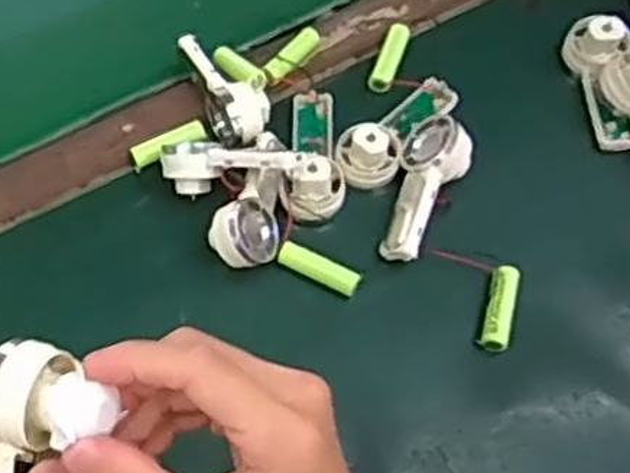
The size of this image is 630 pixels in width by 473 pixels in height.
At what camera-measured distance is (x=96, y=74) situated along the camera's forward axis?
3.385 ft

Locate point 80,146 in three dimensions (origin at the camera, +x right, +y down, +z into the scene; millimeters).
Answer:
(-156, -59, 579)

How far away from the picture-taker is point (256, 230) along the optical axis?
1.754 feet

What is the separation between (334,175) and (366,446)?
169 millimetres

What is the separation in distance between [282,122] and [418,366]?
0.623 ft

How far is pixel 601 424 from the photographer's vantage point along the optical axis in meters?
0.51

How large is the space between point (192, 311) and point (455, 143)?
186 millimetres

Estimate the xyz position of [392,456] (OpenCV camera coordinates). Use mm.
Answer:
(41, 121, 490)

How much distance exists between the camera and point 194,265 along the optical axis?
1.765 ft

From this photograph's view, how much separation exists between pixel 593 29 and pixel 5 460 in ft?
1.53

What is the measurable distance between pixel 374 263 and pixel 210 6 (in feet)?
1.85

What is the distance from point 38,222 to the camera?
1.836 ft

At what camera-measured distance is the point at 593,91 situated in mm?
607

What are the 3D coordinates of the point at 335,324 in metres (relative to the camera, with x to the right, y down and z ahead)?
(0.011, 0.052, 0.523)

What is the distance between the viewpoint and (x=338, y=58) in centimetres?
62.4

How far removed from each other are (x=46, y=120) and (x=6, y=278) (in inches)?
20.35

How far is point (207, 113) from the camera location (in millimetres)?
581

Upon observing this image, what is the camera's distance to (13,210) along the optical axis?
0.56 m
